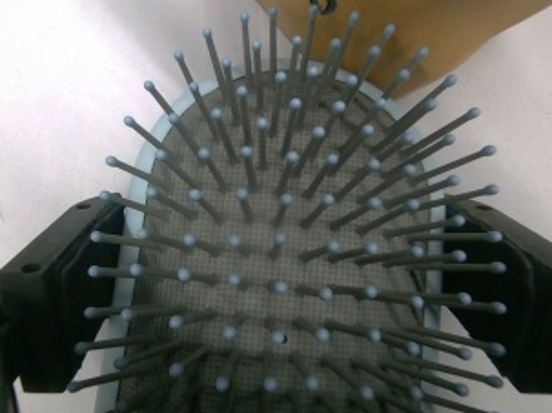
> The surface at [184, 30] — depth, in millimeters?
Roughly 109 mm.
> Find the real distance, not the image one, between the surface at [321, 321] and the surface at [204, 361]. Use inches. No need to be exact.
Roughly 1 in.
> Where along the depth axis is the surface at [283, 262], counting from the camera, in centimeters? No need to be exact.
Roughly 8 cm.
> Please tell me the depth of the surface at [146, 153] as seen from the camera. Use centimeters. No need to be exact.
Roughly 8 cm.
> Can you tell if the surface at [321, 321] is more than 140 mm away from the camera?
No.
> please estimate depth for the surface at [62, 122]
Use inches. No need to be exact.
Roughly 4 in.
